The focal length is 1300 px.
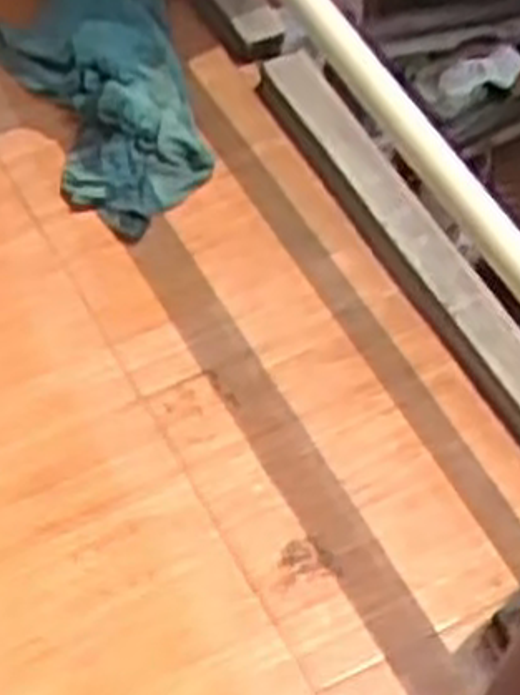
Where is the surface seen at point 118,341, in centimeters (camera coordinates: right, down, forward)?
(-16.1, -0.7, 148.7)

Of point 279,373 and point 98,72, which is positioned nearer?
point 279,373

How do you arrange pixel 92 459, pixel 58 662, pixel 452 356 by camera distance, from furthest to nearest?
pixel 452 356, pixel 92 459, pixel 58 662

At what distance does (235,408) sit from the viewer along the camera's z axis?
1.435m

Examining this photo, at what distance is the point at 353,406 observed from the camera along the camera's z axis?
147.4 centimetres

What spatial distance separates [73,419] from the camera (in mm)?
1421

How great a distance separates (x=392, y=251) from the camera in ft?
5.216

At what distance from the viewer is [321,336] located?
5.005 ft

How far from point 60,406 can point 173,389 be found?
0.416 ft

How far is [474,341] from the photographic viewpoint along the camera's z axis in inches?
61.53

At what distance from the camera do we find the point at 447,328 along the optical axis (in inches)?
62.00

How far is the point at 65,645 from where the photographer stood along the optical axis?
126.2 centimetres

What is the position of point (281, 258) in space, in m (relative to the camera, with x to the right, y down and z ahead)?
(0.025, -0.104, 1.573)

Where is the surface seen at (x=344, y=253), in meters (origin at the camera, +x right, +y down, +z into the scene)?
(0.100, -0.109, 1.577)

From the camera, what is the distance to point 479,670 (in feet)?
4.231

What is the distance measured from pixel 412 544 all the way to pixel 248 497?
0.596ft

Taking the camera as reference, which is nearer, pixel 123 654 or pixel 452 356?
pixel 123 654

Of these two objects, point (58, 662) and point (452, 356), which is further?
point (452, 356)

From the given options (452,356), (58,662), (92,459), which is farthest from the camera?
(452,356)

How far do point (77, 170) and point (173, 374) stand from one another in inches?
11.49

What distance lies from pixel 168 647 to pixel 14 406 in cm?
33.5

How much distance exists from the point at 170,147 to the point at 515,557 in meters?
0.654

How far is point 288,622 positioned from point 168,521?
0.544ft
